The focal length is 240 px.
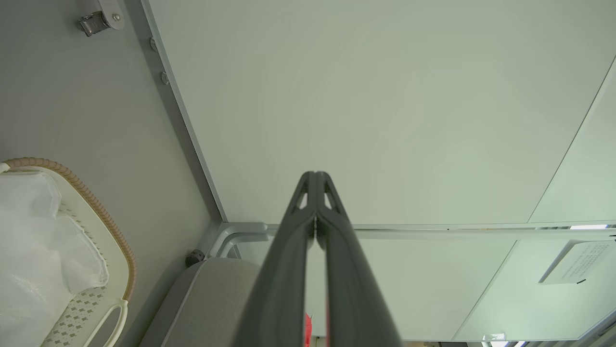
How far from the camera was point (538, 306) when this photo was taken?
99.3 centimetres

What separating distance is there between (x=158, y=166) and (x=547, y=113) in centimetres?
107.4

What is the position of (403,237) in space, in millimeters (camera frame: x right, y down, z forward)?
(348, 263, 856)

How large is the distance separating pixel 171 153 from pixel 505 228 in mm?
1136

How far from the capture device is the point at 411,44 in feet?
1.787

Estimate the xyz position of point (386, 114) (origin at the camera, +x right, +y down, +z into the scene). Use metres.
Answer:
(0.215, -0.140, 0.648)

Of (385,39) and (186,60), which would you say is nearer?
(385,39)

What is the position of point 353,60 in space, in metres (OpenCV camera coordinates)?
(0.113, -0.263, 0.582)

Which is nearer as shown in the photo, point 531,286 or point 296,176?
point 296,176

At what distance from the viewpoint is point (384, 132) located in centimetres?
67.9

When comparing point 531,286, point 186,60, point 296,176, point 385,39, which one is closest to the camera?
point 385,39

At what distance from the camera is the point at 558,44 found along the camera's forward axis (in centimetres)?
50.1

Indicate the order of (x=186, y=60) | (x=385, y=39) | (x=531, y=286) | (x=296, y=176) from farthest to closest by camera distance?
(x=531, y=286) > (x=296, y=176) > (x=186, y=60) > (x=385, y=39)

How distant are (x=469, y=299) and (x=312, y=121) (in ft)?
3.507

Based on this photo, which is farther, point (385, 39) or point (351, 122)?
point (351, 122)

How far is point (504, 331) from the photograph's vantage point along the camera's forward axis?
1.123 meters

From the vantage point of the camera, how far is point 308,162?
0.757m

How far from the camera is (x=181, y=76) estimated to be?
636 mm

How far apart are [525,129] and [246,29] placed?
0.777 m

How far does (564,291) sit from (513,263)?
365mm

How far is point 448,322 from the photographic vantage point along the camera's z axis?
3.722 ft

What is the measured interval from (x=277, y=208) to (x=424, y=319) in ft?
3.112

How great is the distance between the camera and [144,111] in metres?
0.628
